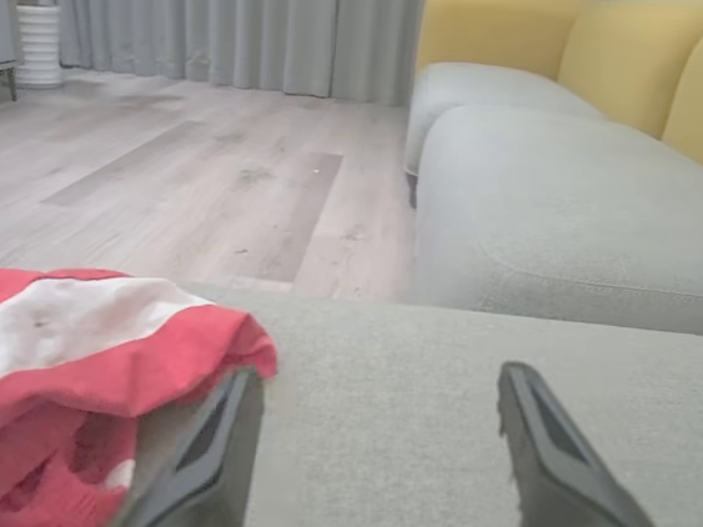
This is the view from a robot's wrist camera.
Estimate the distance between the camera and pixel <637, 105>.
Answer: 1.74 metres
Which has the larger distance to the camera, pixel <24, 98> or pixel <350, 74>?
Answer: pixel <350, 74>
Estimate the distance between the camera and pixel <150, 120>.
Answer: 2.75 metres
Depth-wise, which is further back, pixel <157, 246> or pixel <270, 33>?
Answer: pixel <270, 33>
